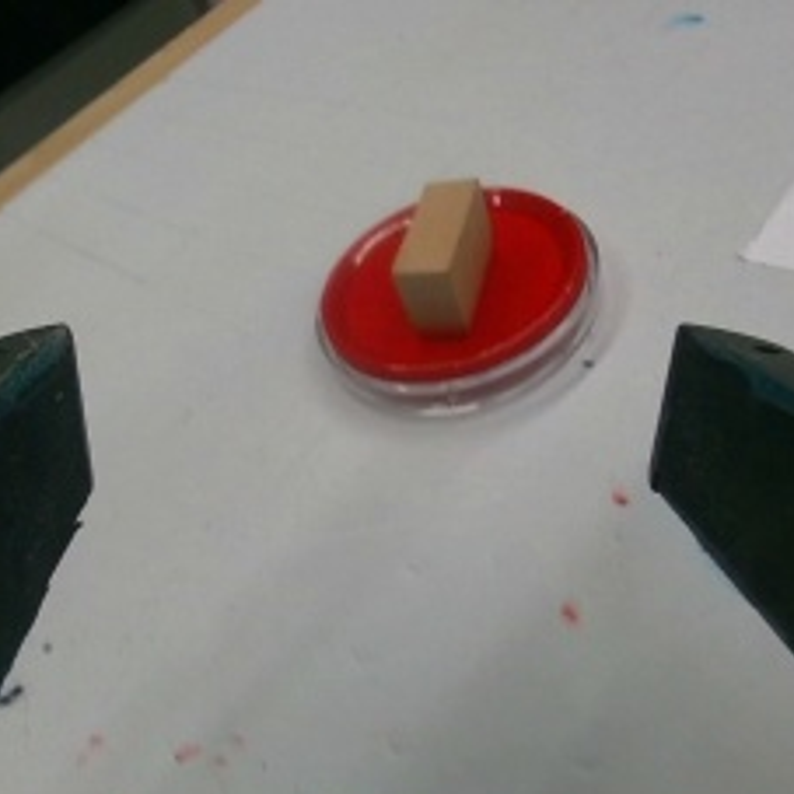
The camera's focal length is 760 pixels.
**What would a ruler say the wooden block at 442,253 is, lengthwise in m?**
0.040 m

